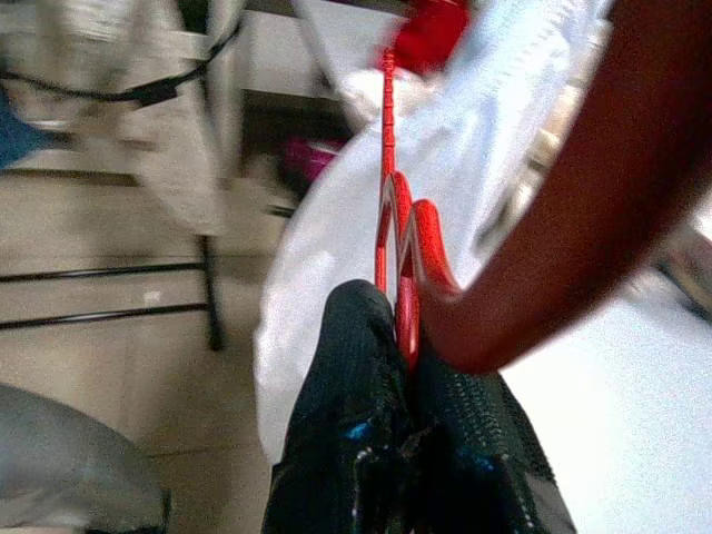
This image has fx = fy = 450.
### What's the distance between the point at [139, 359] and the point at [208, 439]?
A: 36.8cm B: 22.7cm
B: 22.7cm

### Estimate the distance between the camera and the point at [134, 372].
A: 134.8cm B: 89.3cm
B: 89.3cm

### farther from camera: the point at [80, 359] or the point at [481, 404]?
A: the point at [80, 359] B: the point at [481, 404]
A: the point at [80, 359]

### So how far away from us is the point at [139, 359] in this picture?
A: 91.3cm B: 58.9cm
A: 91.3cm

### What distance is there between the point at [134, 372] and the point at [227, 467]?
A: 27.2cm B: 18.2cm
A: 27.2cm

